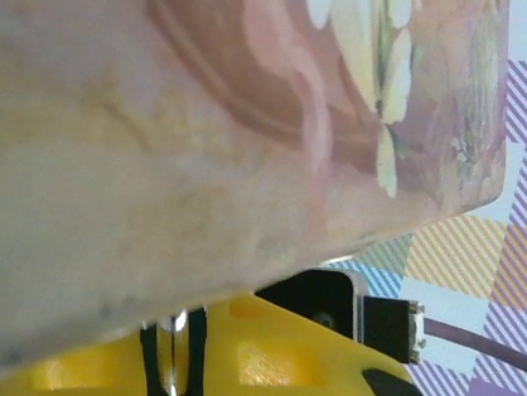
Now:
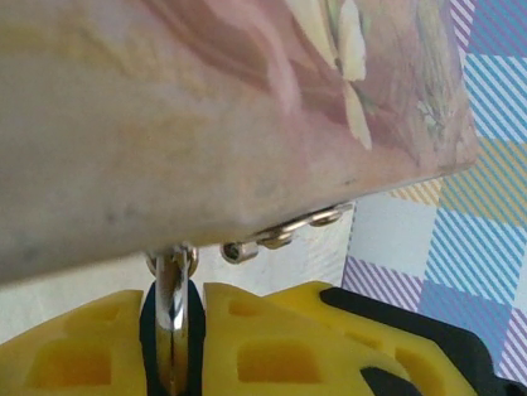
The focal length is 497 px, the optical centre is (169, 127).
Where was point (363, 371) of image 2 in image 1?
on the gripper
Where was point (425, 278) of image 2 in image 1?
hidden
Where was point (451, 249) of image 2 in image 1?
hidden
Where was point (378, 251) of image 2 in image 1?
hidden
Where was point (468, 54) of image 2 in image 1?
hidden
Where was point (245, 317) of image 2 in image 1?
on the gripper
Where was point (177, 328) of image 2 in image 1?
moved
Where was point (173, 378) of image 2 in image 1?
moved
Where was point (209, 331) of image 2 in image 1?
on the gripper
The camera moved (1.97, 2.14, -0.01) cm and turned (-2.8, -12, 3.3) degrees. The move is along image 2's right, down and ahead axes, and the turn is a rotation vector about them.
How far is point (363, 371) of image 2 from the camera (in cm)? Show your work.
In image 1: it moves with the camera, so can't triangulate
Depth by eye ≈ 6.1 cm
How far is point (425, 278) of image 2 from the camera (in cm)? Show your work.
In image 1: hidden, so can't triangulate
Depth by eye ≈ 57.6 cm
